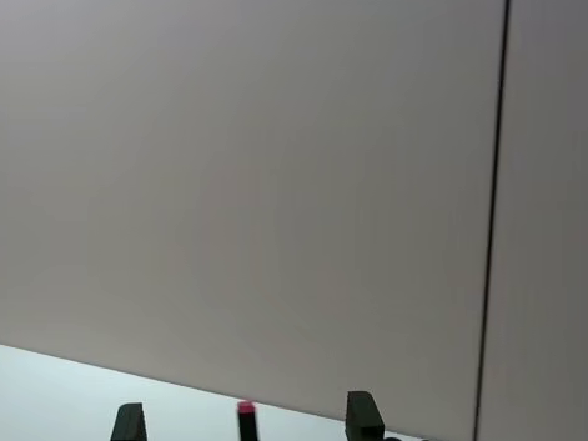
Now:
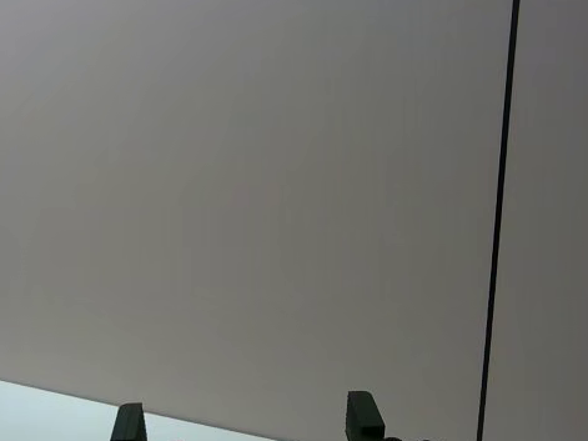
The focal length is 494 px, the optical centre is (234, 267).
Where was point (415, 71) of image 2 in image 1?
[412, 86]
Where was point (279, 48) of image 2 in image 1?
[291, 65]
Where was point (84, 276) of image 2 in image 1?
[124, 266]
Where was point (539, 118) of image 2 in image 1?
[522, 128]
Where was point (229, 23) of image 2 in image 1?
[247, 43]
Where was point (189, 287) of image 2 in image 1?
[216, 276]
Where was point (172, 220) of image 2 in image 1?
[201, 217]
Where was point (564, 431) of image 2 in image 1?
[549, 404]
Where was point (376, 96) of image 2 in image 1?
[378, 108]
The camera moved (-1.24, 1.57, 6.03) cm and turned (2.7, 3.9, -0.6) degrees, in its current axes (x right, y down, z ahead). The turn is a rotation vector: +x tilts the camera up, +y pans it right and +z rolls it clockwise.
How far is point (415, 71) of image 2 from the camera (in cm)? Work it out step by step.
In image 1: (412, 86)
Lens distortion: small
Corrected for the turn = (412, 86) rotated by (-2.7, -3.9, 0.6) degrees = (374, 117)
Disparity in y = 117 - 71 = 46 px
Pixels from centre = 117 - 267 = -150 px
Depth = (focal length * move down - pixels from centre * move ahead) / disparity = (494 * 1.57 - (-150) * 6.03) / 46 = (775.58 - (-904.5)) / 46 = 1680.08 / 46 = 36.5 cm
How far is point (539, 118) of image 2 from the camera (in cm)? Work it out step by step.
In image 1: (522, 128)
Lens distortion: small
Corrected for the turn = (522, 128) rotated by (-2.7, -3.9, 0.6) degrees = (477, 160)
Disparity in x = 477 - 539 = -62 px
Pixels from centre = 477 - 234 = 243 px
Depth = (focal length * move right - pixels from centre * move ahead) / disparity = (494 * (-1.24) - 243 * 6.03) / (-62) = (-612.56 - 1465.29) / (-62) = -2077.85 / (-62) = 33.5 cm
